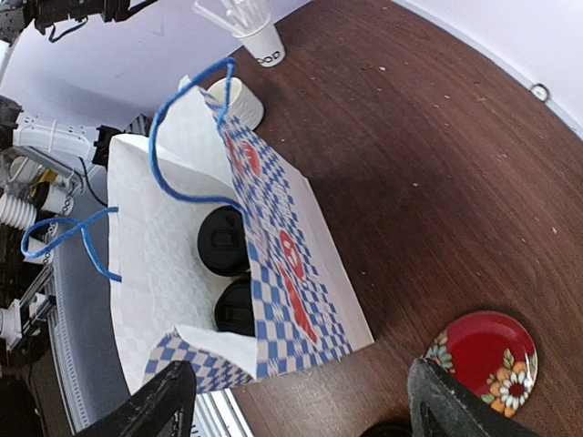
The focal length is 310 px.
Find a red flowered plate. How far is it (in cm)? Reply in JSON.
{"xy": [486, 350], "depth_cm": 31.6}
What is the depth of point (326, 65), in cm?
58.1
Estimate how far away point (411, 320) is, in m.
0.376
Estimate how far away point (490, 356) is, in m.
0.312
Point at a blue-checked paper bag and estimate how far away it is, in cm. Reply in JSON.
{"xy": [308, 334], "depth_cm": 22.4}
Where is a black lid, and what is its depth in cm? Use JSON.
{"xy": [221, 243], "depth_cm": 36.7}
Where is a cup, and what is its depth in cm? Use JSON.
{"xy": [261, 43], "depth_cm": 57.8}
